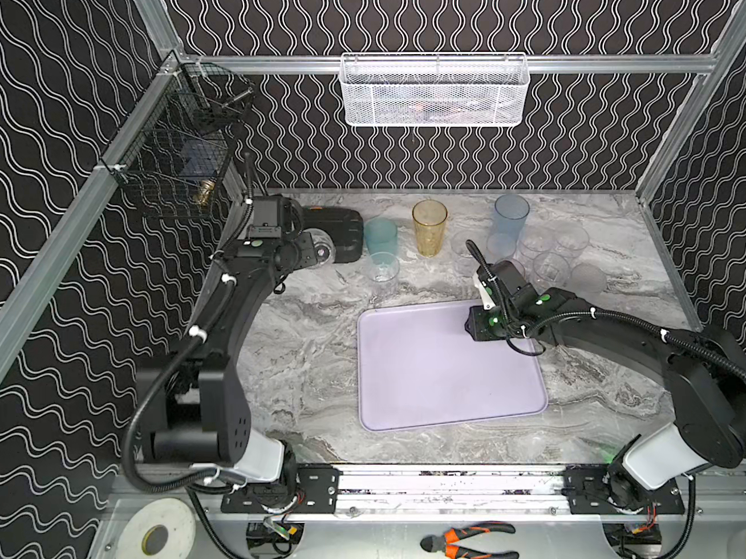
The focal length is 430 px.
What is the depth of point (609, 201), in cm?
121.3
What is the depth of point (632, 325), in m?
0.54
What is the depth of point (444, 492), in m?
0.77
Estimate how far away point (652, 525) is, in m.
0.73
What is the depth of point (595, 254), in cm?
109.5
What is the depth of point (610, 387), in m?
0.88
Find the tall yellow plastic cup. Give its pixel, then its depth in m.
(430, 223), 0.975 m
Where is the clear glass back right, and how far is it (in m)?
(571, 237), 1.070 m
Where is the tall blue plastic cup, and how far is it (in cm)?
(511, 211), 99.4 cm
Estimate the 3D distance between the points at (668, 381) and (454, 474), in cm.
47.8
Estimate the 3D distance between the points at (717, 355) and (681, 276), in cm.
75.7
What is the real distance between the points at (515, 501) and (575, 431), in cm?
17.8
